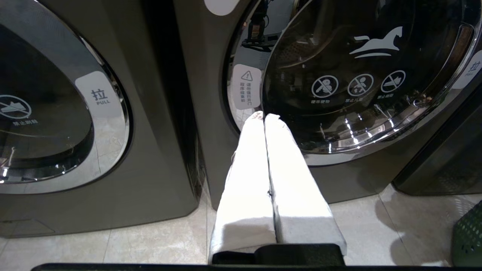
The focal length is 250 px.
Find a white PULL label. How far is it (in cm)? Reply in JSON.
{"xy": [246, 74], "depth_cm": 43.9}
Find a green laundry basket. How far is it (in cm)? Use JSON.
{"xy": [467, 228], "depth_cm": 75.6}
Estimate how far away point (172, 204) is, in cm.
79.3
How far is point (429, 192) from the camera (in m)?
0.920
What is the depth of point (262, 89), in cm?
46.5
